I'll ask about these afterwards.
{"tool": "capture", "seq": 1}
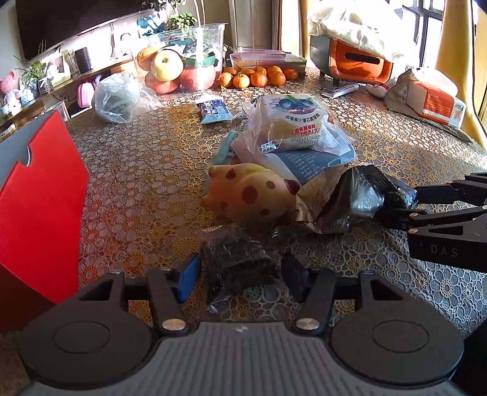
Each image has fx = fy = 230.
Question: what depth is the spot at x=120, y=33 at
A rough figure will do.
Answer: 1212 mm.

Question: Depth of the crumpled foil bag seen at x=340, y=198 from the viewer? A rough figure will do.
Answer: 135 mm.

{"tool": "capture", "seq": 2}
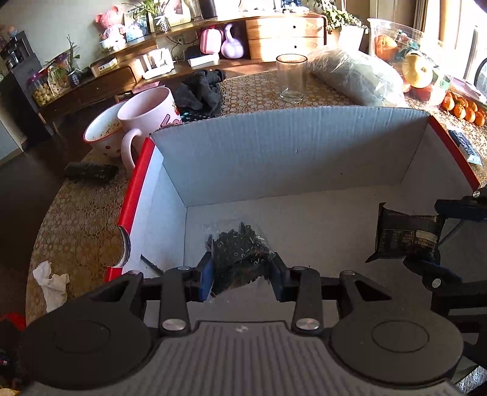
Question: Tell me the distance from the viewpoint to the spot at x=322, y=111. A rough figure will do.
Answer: 170 mm.

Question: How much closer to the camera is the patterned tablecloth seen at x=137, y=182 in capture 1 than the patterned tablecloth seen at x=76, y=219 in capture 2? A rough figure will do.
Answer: 40 mm.

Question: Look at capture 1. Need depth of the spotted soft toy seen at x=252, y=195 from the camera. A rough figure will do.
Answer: 152 mm.

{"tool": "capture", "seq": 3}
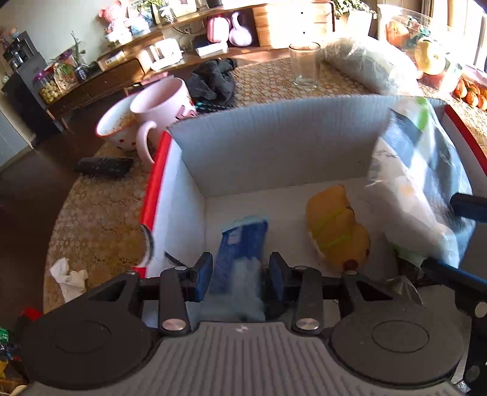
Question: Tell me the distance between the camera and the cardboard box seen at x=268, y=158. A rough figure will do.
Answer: 216 mm.

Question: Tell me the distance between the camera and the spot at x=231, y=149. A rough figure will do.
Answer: 205 mm.

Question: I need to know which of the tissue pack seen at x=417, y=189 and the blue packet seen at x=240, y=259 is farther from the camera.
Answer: The blue packet.

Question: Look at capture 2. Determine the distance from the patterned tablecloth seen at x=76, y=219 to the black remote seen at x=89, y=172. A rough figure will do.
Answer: 86 mm.

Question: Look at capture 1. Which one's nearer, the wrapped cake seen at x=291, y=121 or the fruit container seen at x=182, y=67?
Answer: The wrapped cake.

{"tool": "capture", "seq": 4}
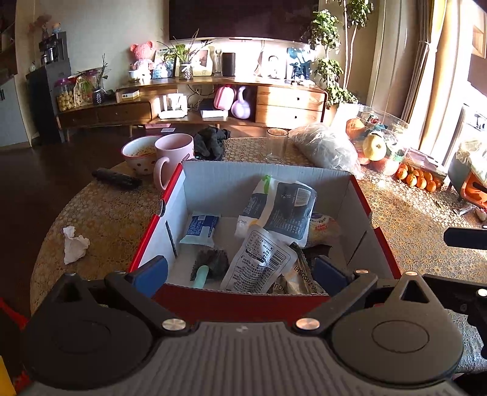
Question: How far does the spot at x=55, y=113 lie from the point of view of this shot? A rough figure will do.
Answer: 1593 mm.

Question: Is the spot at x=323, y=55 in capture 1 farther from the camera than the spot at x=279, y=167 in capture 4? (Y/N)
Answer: Y.

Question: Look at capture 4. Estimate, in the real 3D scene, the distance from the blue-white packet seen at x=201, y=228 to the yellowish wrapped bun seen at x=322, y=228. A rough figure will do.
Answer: 183 mm.

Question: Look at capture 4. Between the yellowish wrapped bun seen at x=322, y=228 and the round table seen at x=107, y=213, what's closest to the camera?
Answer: The yellowish wrapped bun.

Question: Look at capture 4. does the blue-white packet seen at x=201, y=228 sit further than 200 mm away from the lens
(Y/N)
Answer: Y.

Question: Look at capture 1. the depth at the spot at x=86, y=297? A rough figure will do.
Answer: 68 mm.

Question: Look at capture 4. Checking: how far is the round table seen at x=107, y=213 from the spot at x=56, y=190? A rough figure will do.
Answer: 1382 mm.

